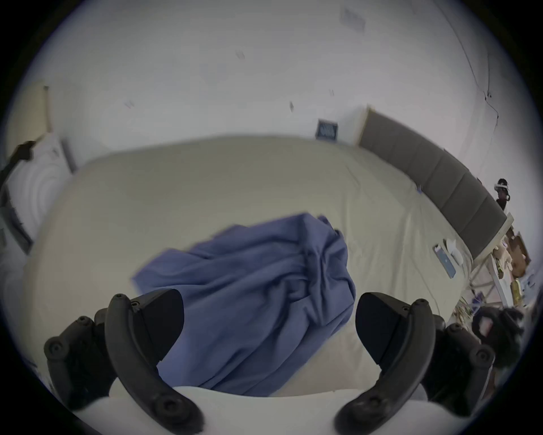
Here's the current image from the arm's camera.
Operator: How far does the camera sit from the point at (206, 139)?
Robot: approx. 30.1 inches
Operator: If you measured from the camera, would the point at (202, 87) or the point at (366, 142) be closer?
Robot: the point at (202, 87)
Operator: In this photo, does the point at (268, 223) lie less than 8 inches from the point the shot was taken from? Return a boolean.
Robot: false
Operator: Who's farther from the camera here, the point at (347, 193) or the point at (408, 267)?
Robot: the point at (347, 193)
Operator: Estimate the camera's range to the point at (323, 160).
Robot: approx. 27.0 inches
